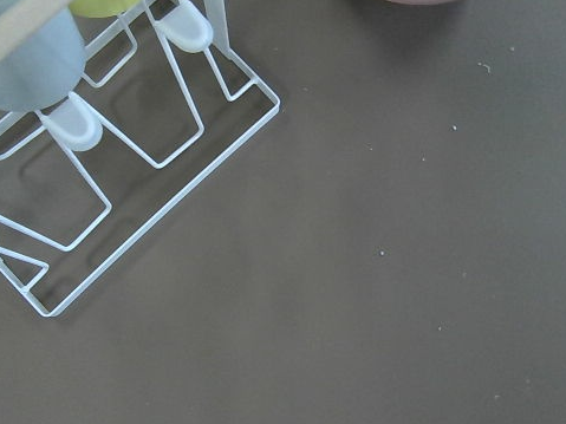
### Estimate the distance that separates point x=559, y=83 and point x=384, y=253. In cm, please. Just the number.
19.0

### Quick one: depth of point x=214, y=207? In cm, please. Just the number.
39.8

### How far away does point x=409, y=155 sit from the point where this was shot? In cm, please. Just the number.
41.4

### please estimate depth for point x=384, y=253
In cm, please. Just the number.
39.9

### What is the distance between the camera and point x=559, y=83? In cm, please. Just the number.
43.0

### Any idea how far point x=409, y=155 is from point x=551, y=358? In cm, please. Just the number.
17.5

### Give an estimate of the distance between point x=362, y=135 and point x=447, y=26. In cm, please. Just the number.
11.0

